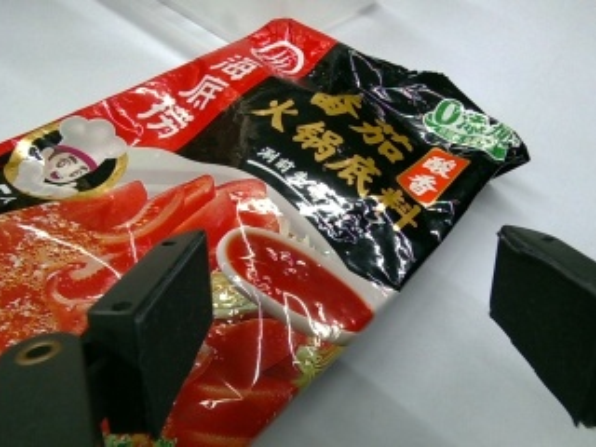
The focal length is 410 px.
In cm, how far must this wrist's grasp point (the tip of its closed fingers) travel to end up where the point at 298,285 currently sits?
1.8

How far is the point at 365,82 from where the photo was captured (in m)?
0.185

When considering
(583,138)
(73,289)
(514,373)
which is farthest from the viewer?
(583,138)

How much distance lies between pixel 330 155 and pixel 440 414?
0.096m

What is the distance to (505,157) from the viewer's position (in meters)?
0.160

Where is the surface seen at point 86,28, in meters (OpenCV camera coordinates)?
(-0.137, -0.127, 0.268)

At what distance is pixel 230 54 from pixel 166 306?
151mm

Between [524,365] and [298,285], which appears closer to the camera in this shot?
[298,285]

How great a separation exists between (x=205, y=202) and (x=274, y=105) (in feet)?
0.171

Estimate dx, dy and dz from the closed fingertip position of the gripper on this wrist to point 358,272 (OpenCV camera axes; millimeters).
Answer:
(5, 7, 13)

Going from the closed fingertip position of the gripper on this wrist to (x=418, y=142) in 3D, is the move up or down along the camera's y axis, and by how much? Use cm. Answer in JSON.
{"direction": "up", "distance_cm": 4.3}

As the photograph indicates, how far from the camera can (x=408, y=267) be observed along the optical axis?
129 mm

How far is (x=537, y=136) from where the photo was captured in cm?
21.7

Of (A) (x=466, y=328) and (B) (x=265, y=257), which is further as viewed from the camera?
(A) (x=466, y=328)

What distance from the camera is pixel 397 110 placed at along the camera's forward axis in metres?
0.176

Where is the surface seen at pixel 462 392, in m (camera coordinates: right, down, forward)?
(0.057, 0.058, 0.136)

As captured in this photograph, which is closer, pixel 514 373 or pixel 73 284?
pixel 73 284

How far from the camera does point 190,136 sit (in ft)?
0.527

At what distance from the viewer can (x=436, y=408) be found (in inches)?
5.21

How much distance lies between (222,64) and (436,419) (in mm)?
167

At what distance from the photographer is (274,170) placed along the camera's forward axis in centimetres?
14.1

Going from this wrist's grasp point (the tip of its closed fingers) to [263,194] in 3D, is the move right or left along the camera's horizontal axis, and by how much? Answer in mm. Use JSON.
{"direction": "left", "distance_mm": 26}

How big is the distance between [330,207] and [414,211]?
0.104ft

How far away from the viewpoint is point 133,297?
6.7cm

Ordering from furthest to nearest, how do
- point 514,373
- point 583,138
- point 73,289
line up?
point 583,138, point 514,373, point 73,289

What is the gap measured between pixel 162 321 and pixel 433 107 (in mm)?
150

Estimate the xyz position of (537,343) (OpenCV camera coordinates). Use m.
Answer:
(0.048, 0.024, 0.078)
